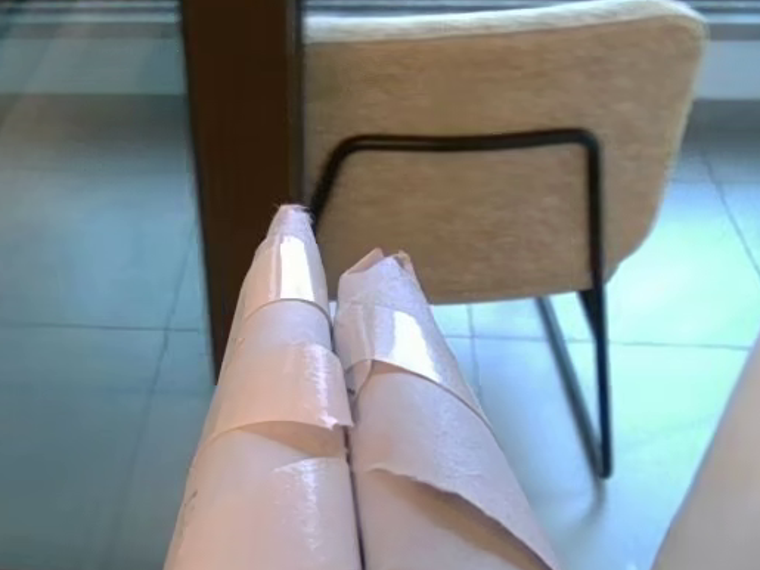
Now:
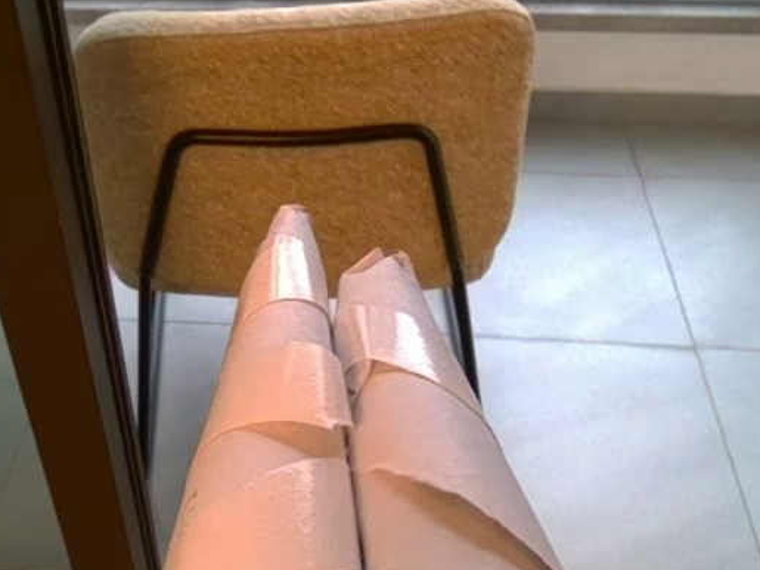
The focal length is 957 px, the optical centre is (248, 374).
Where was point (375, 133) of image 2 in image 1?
[541, 138]
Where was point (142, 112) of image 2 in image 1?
[312, 119]
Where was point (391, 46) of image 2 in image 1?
[575, 51]
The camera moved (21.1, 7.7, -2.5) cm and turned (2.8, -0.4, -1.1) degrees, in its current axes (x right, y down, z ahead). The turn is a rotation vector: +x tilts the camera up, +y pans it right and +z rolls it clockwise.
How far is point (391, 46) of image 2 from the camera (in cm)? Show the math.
Match in image 1: (575, 51)
Lens distortion: small
Without the rotation = (575, 51) rotated by (-2.8, 0.4, 1.1) degrees = (583, 108)
Parallax in x = 583 - 391 = 192 px
Pixels from centre = 583 - 248 = 335 px
Depth = (focal length * move right - pixels from centre * move ahead) / parallax = (957 * 21.1 - 335 * (-2.5)) / 192 = (20192.7 - (-837.5)) / 192 = 21030.2 / 192 = 109.5 cm
